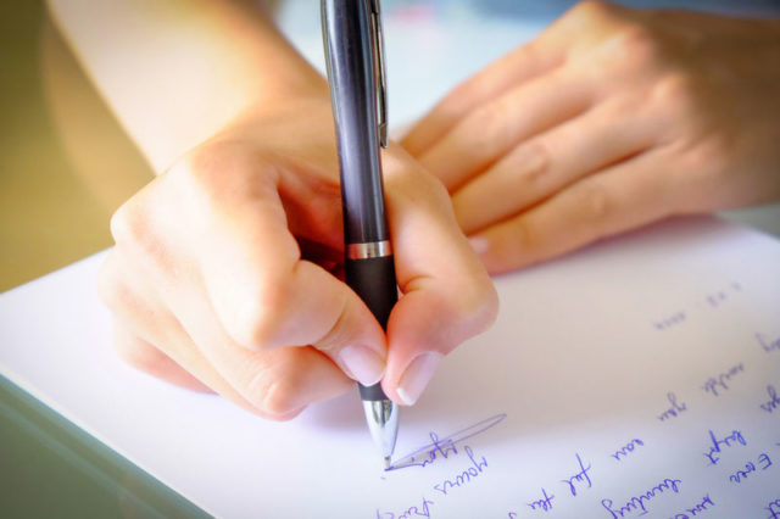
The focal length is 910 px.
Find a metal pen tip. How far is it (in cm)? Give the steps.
Location: (383, 425)
Endpoints: (378, 400), (389, 464)
Apparent size = sqrt((389 - 378)**2 + (464 - 400)**2) = 65 px
True size ~ 1.6 cm
Distance = focal length * true size / apparent size = 910 * 1.6 / 65 = 22.4 cm
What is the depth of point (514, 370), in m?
0.252
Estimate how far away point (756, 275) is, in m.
0.294
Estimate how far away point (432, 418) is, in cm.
23.7
